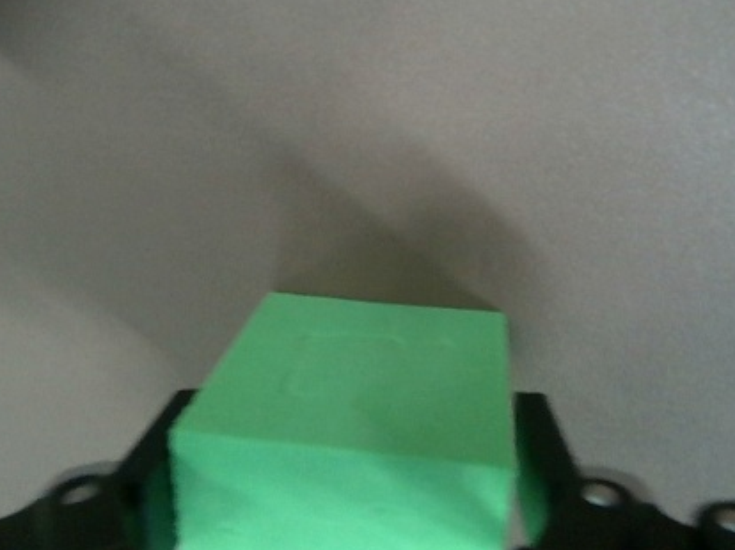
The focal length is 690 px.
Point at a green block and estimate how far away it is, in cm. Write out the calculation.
Pixel: (345, 462)
Opposite edges: (171, 448), (512, 448)
Apparent size = 512 - 171 = 341 px
Actual size ~ 5.9 cm
Depth = focal length * actual size / apparent size = 690 * 5.9 / 341 = 11.9 cm
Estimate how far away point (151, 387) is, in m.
0.19
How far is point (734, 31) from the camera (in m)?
0.15
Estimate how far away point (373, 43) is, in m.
0.16
